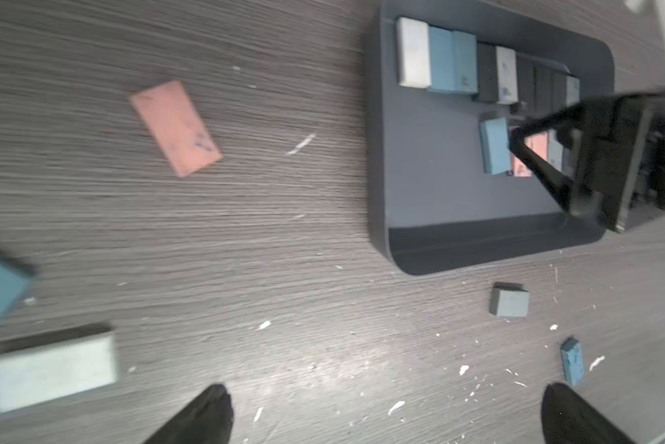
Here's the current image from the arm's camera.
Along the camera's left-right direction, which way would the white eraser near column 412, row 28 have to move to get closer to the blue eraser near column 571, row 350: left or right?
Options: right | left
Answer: right
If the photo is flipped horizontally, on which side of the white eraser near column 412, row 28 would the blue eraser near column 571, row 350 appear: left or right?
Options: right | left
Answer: left
